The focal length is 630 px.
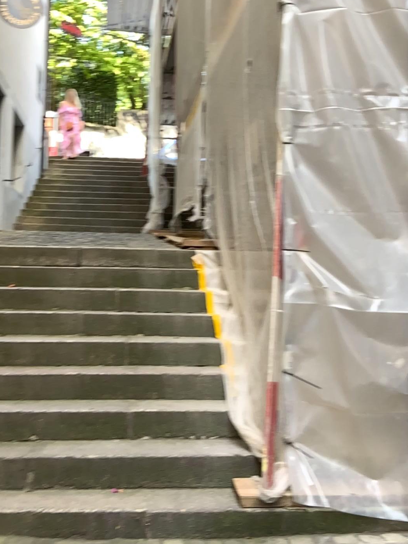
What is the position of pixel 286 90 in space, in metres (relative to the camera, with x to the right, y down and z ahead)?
(0.41, -0.90, 3.12)

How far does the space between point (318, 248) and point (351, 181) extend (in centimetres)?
37

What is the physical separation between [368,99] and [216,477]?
199cm

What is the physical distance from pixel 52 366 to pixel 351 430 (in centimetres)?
193

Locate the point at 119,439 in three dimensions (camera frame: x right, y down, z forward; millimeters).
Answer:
(-441, 876, 3299)

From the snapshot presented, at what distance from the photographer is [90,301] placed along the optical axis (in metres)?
4.72

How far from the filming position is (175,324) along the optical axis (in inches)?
177

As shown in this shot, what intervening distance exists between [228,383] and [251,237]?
0.90m

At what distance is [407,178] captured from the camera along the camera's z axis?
3.00m

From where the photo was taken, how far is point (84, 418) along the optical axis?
11.4 feet

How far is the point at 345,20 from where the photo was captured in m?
3.09

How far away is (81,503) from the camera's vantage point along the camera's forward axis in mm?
2901

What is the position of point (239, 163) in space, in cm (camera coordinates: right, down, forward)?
(23, -70, 407)

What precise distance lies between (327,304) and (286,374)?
1.30 ft

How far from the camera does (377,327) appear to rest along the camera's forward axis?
9.57ft

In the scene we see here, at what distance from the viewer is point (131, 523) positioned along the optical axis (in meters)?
2.81

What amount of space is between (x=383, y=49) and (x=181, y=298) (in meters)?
2.47

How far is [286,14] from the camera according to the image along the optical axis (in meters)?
3.14
